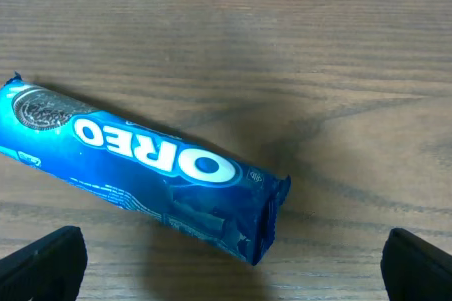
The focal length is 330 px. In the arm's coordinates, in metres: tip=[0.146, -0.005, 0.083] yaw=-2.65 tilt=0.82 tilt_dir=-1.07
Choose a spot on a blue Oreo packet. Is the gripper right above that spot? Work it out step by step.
Blue Oreo packet: pixel (210, 195)
Where the gripper would land: (230, 248)
Gap right in the picture ≈ -0.010 m
Gap up in the picture ≈ 0.024 m
Picture right, in the arm's axes = (cos(yaw), sin(yaw)) = (cos(-2.65), sin(-2.65)) = (-0.882, -0.472)
Picture up, in the arm's axes = (-sin(yaw), cos(yaw)) = (0.472, -0.882)
Move = gap right * picture right + gap up * picture up = -0.010 * (-0.882, -0.472) + 0.024 * (0.472, -0.882) = (0.020, -0.016) m
Target = tip + move = (0.146, -0.005) + (0.020, -0.016) = (0.166, -0.021) m
Length of the move = sqrt(0.020^2 + (-0.016)^2) = 0.026 m
Lined up (within 0.02 m)? 0.026 >= 0.02, so no
